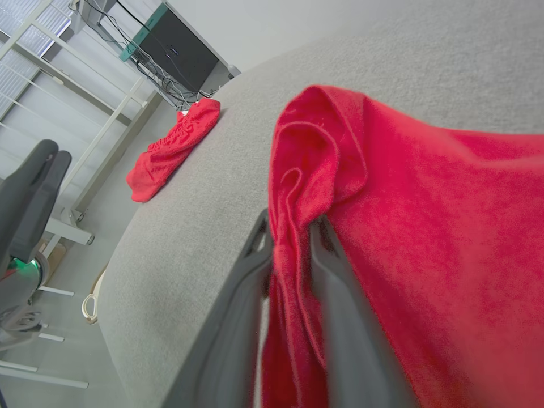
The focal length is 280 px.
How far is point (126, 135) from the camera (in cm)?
327.2
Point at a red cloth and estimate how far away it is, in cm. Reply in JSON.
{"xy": [166, 153], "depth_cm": 41.8}
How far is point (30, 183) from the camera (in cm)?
16.8
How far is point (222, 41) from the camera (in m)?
0.918
